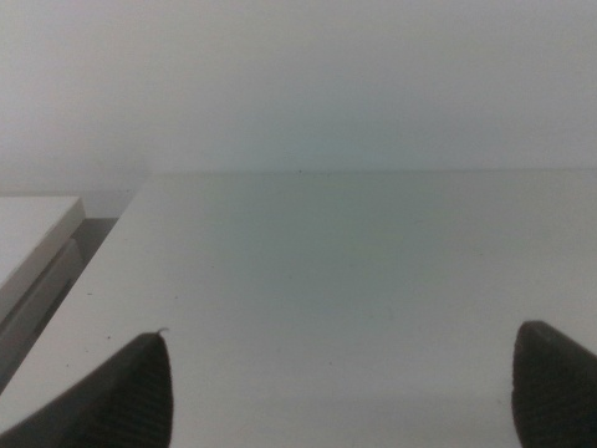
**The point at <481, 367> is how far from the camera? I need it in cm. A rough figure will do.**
About 36 cm from the camera.

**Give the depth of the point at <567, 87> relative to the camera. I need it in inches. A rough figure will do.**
It's 23 in away.

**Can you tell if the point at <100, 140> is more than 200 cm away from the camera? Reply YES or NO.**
NO

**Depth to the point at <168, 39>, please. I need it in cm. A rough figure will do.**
The point at <168, 39> sits about 57 cm away.

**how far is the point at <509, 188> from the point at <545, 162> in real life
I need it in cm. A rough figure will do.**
I get 7 cm.

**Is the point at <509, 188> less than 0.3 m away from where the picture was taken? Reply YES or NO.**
NO

